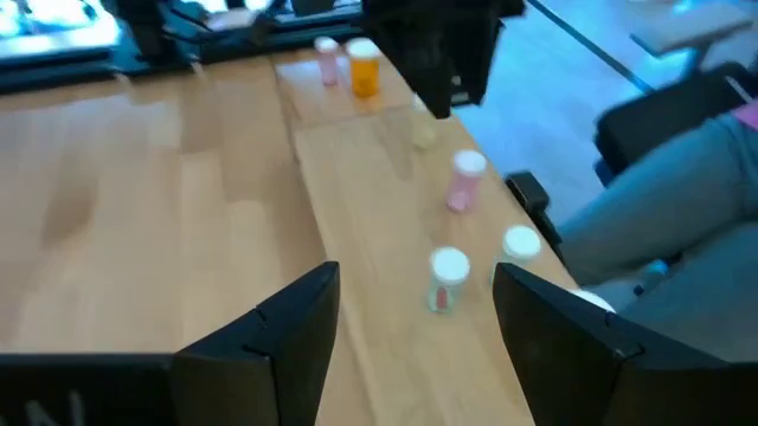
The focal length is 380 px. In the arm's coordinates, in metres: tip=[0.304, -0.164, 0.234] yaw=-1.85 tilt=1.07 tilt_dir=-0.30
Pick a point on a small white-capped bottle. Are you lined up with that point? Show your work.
Small white-capped bottle: at (448, 281)
Going straight down, the gripper lands: below the image
Error right in the image ≈ 0.040 m
Error up in the image ≈ 0.083 m
Image right, in the arm's axes = (cos(yaw), sin(yaw)) = (cos(-1.85), sin(-1.85)) = (-0.276, -0.961)
Image up, in the arm's axes = (-sin(yaw), cos(yaw)) = (0.961, -0.276)
Move = error right × image right + error up × image up = 0.040 × (-0.276, -0.961) + 0.083 × (0.961, -0.276) = (0.069, -0.061) m
New position = tip + move = (0.304, -0.164) + (0.069, -0.061) = (0.373, -0.225) m
Length of the move = √(0.069² + (-0.061)²) = 0.092 m
Lined up (within 0.02 m)? 0.092 ≥ 0.02, so no
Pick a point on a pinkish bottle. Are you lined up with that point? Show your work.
Pinkish bottle: at (466, 181)
Going straight down, the gripper lands: below the image
Error right in the image ≈ 0.068 m
Error up in the image ≈ 0.188 m
Image right, in the arm's axes = (cos(yaw), sin(yaw)) = (cos(-1.85), sin(-1.85)) = (-0.276, -0.961)
Image up, in the arm's axes = (-sin(yaw), cos(yaw)) = (0.961, -0.276)
Move = error right × image right + error up × image up = 0.068 × (-0.276, -0.961) + 0.188 × (0.961, -0.276) = (0.162, -0.117) m
New position = tip + move = (0.304, -0.164) + (0.162, -0.117) = (0.466, -0.281) m
Length of the move = √(0.162² + (-0.117)²) = 0.200 m
Lined up (within 0.02 m)? 0.200 ≥ 0.02, so no
